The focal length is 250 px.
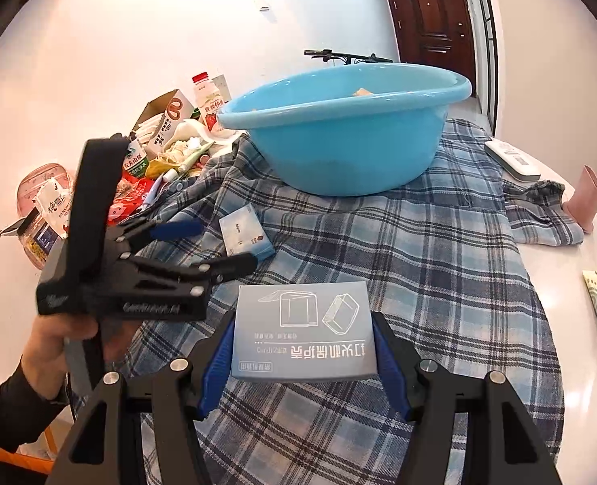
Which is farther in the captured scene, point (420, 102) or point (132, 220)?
point (132, 220)

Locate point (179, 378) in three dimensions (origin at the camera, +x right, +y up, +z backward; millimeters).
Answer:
(-39, -44, -65)

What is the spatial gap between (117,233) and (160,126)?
0.48 metres

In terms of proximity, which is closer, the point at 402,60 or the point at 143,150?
the point at 143,150

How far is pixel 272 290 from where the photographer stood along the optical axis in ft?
0.38

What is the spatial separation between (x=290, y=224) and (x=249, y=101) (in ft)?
0.67

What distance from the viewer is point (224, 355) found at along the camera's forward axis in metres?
0.09

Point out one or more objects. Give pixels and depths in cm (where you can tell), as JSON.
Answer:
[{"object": "pink pouch", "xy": [587, 197]}, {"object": "white remote", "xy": [512, 160]}, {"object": "grey flat box", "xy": [304, 330], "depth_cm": 10.3}, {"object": "milk bottle", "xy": [209, 104], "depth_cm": 50.7}, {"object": "white round table", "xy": [567, 262]}]

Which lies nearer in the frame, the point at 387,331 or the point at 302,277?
the point at 387,331

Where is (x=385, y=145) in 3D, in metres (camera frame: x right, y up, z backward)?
(0.075, 0.085, -0.196)

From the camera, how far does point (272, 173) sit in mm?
339

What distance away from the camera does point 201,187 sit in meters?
0.31

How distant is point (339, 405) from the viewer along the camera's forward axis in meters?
0.13

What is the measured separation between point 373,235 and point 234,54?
1.25 metres

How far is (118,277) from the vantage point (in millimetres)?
119

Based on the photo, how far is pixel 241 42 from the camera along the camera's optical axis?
3.101ft

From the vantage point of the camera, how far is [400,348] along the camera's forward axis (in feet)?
0.27

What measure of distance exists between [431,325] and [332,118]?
0.522 feet
